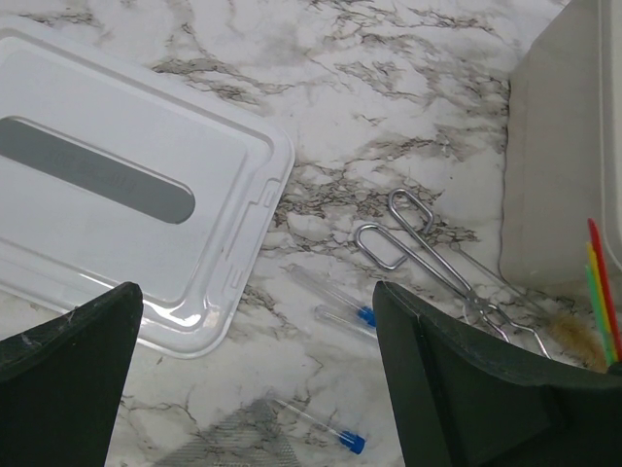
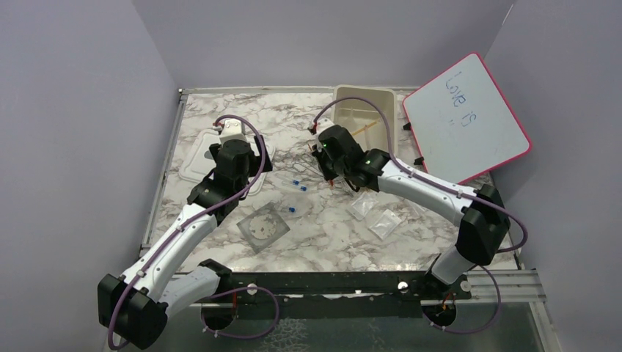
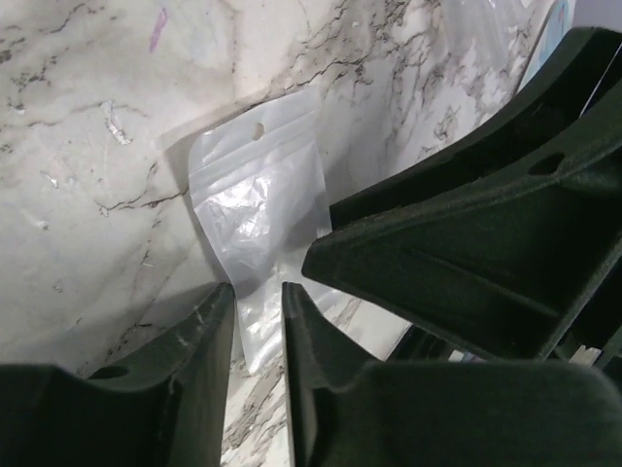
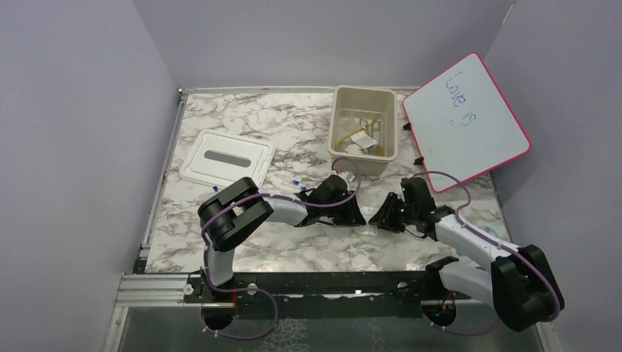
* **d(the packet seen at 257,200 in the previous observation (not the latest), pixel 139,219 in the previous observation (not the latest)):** 5 centimeters
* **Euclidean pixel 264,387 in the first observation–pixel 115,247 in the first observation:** 16 centimeters
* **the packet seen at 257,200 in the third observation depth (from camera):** 15 centimeters
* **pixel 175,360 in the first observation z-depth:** 31 centimeters
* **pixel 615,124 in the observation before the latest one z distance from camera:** 11 centimeters
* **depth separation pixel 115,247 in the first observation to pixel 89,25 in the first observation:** 6 centimeters
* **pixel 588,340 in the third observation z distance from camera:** 14 centimeters
